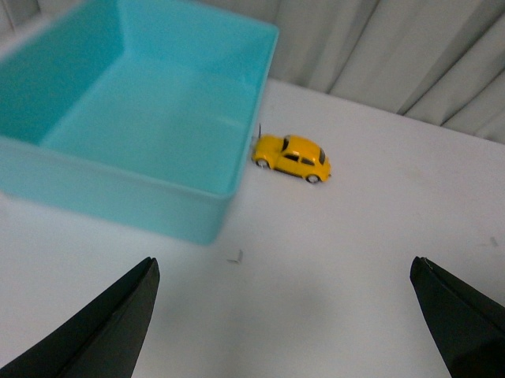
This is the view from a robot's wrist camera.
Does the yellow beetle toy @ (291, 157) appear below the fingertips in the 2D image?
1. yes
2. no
2. no
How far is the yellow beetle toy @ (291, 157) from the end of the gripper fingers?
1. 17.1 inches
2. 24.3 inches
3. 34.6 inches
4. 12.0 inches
4. 12.0 inches
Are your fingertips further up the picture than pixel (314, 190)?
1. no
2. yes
1. no
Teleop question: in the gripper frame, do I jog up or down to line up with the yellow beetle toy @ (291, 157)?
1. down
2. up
1. down
